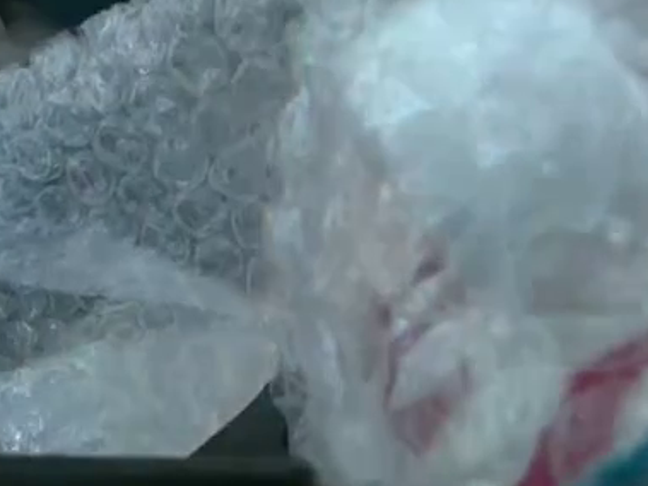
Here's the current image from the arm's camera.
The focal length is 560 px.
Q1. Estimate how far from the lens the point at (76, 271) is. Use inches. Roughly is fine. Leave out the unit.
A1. 5

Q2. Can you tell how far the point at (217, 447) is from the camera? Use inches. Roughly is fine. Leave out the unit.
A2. 2

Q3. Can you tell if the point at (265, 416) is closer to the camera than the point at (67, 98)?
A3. Yes

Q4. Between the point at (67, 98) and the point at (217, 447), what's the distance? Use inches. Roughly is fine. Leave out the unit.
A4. 4

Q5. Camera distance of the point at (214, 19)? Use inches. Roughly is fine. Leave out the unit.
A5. 5

